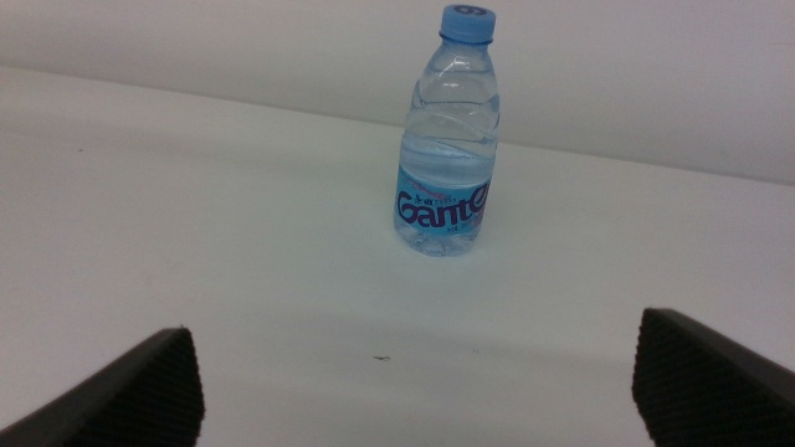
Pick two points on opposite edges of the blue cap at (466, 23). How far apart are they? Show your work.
True span ≈ 2.8 cm
Opposite edges: (443, 20), (493, 28)
Span in the image = √((493 − 443)² + (28 − 20)²) = 51 px
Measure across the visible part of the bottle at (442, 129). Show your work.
True span ≈ 5.7 cm
Opposite edges: (406, 125), (496, 136)
Span in the image = √((496 − 406)² + (136 − 125)²) = 91 px
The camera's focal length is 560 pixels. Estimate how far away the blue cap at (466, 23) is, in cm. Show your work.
Depth = focal length × true span / span in the image = 560 × 2.8 / 51 = 30.7 cm
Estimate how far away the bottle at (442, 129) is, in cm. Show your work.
Depth = focal length × true span / span in the image = 560 × 5.7 / 91 = 35.1 cm
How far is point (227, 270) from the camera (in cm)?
36.3
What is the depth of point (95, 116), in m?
0.530
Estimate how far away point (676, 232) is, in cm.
46.2
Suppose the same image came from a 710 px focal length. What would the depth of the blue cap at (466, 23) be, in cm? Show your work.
Depth = focal length × true span / span in the image = 710 × 2.8 / 51 = 39.0 cm
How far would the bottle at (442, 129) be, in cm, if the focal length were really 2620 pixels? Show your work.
Depth = focal length × true span / span in the image = 2620 × 5.7 / 91 = 164.1 cm
